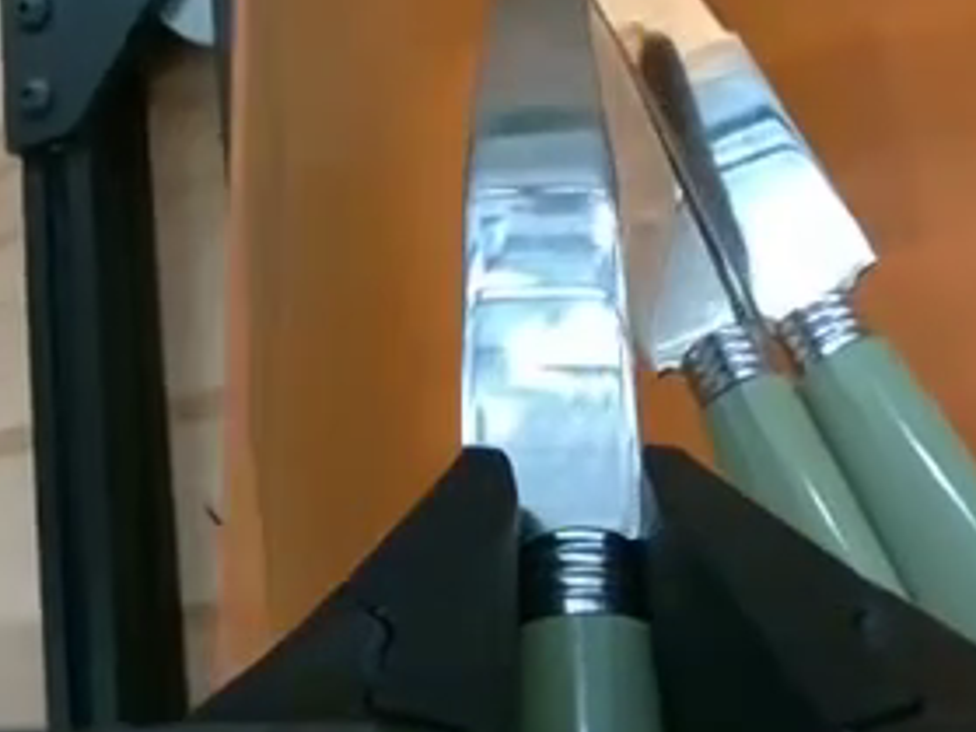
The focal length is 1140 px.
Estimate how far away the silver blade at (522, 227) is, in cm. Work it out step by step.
True size ≈ 1.4 cm
Endpoints: (468, 230), (618, 224)
Size in pixels = √((618 − 468)² + (230 − 224)²) = 150 px
Distance from the camera = focal length × true size / size in pixels = 1140 × 1.4 / 150 = 10.6 cm
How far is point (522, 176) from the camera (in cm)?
11.4
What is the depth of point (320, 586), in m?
0.165
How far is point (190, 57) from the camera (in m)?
0.252
